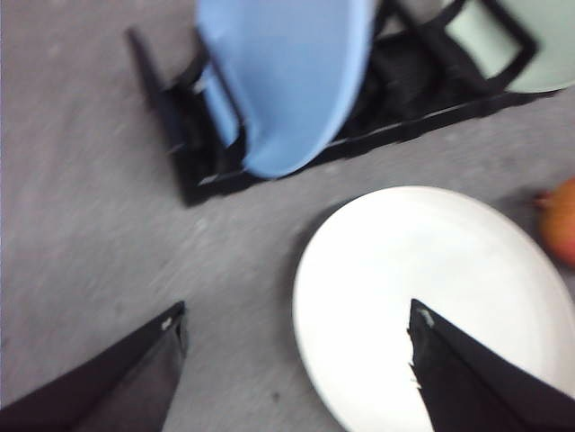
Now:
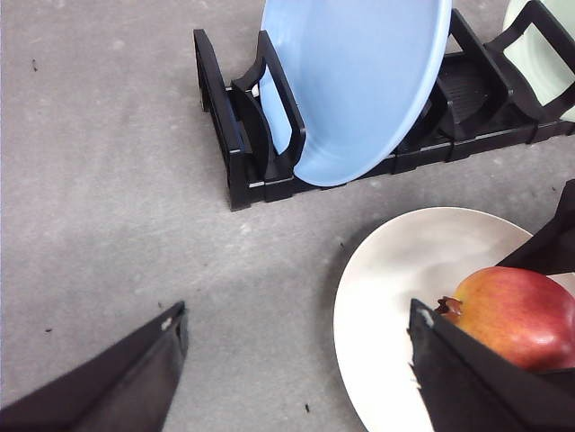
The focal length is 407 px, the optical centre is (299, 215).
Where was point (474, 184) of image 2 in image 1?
[428, 162]
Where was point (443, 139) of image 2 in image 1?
[393, 119]
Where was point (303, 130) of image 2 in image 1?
[247, 121]
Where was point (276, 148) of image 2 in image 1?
[223, 142]
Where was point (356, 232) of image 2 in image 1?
[313, 219]
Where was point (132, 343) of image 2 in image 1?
on the gripper
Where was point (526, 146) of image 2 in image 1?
[477, 120]
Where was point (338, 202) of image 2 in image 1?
[294, 191]
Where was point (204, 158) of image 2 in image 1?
[154, 157]
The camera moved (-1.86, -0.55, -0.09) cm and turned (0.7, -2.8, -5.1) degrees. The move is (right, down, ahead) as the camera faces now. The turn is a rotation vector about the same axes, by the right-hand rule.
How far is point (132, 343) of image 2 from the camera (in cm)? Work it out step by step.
In image 1: it moves with the camera, so can't triangulate
Depth by eye ≈ 9.7 cm
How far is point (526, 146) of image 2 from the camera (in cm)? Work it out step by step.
In image 1: (477, 120)
Lens distortion: small
Without the rotation = (477, 120) rotated by (-0.7, 2.8, 5.1) degrees = (508, 140)
Parallax in x = 508 - 526 = -18 px
Pixels from centre = 508 - 299 = 209 px
Depth = (focal length · move right - pixels from centre · move ahead) / parallax = (407 · (-1.86) - 209 · (-0.09)) / (-18) = (-757.02 - (-18.81)) / (-18) = -738.21 / (-18) = 41.0 cm
